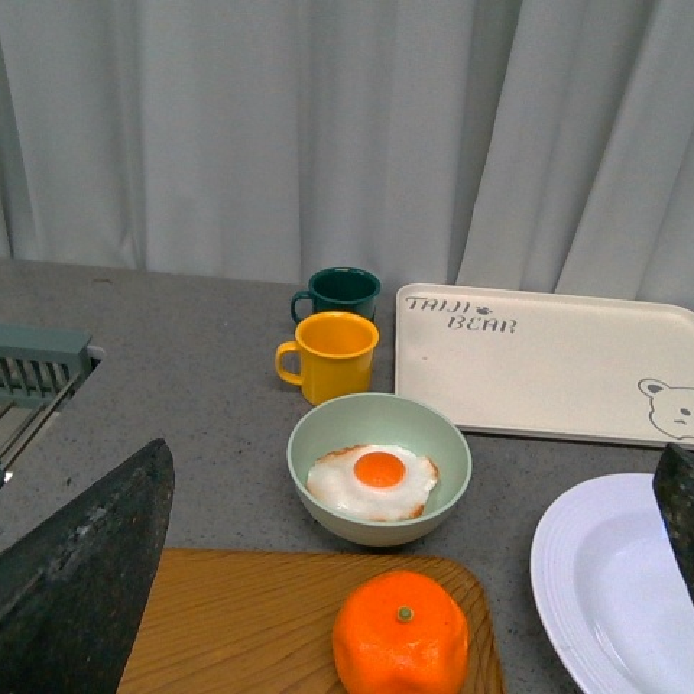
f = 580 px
**In the approach direction, what's the distance between the fingertips and the orange seen at (401, 632), in mm?**
About 105 millimeters

**To point directly at the orange seen at (401, 632), which way does the arm need to shift in the wrist camera view, upward or downward?**
Down

